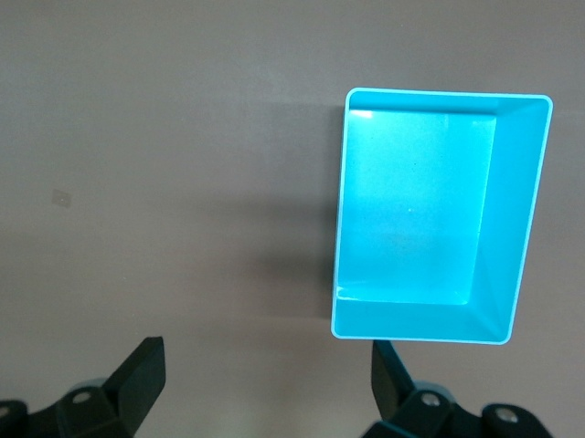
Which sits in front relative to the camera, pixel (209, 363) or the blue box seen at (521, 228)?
the blue box seen at (521, 228)
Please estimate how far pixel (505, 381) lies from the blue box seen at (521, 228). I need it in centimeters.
30.7 cm
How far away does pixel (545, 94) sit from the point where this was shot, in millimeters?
502 mm
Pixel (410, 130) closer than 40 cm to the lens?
no
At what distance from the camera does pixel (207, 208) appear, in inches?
21.4 in
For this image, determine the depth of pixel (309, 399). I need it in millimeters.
604 mm
